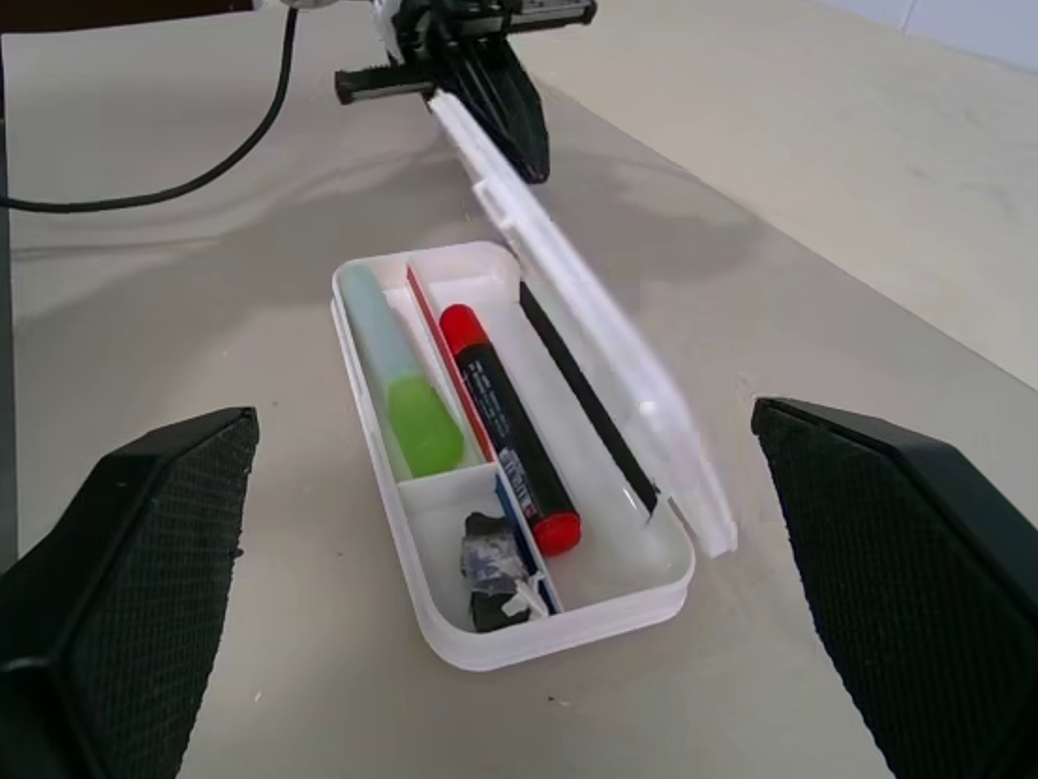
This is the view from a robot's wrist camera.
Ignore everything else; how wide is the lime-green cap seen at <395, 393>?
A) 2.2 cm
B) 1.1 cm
A
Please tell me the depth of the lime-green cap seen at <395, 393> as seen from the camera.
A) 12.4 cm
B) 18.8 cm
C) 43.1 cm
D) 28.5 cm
D
